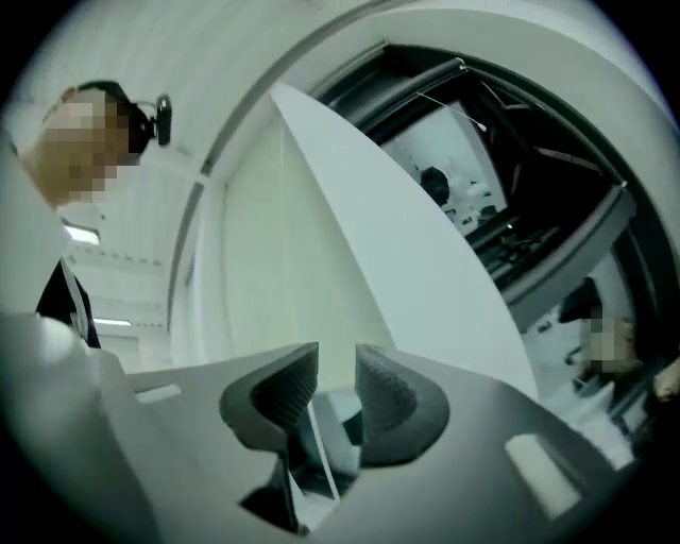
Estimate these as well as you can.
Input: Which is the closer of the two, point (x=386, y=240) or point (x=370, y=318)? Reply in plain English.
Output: Point (x=386, y=240), by the look of it.
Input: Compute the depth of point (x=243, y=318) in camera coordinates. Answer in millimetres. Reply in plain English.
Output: Around 552 mm.
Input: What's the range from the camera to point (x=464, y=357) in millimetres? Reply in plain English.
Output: Depth: 98 mm.
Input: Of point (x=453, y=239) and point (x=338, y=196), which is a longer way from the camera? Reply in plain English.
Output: Point (x=338, y=196), I'd say.
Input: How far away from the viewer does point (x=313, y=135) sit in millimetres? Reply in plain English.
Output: It's roughly 222 mm from the lens.
